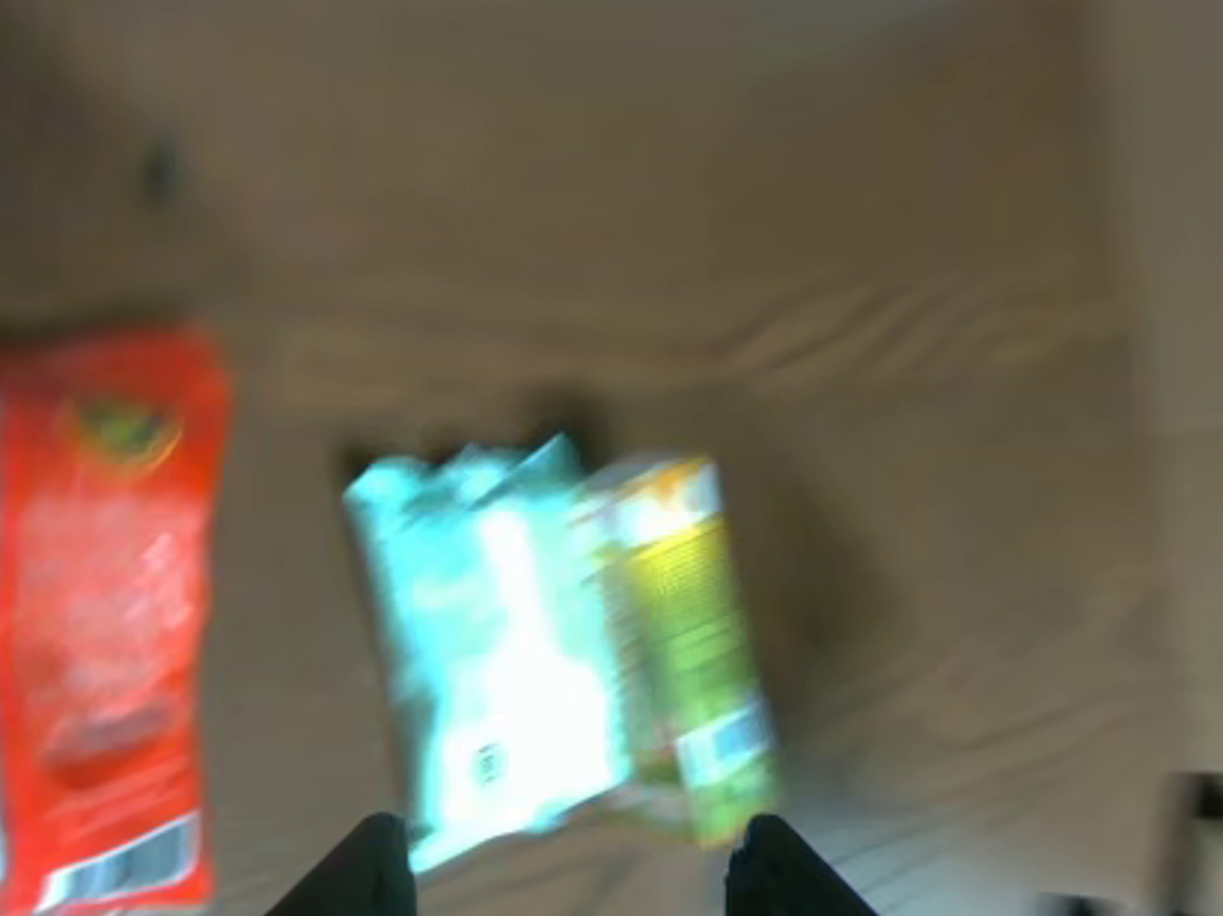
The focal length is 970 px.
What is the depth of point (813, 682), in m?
0.465
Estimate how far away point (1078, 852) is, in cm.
64.0
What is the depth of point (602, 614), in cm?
33.1
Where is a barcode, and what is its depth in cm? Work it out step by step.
Pixel: (150, 863)
Edges: (37, 908), (194, 844)
Span in the image = √((194 − 37)² + (908 − 844)²) = 170 px
Actual span ≈ 4.1 cm
Distance from the camera = focal length × actual span ÷ span in the image = 970 × 4.1 ÷ 170 = 23.4 cm
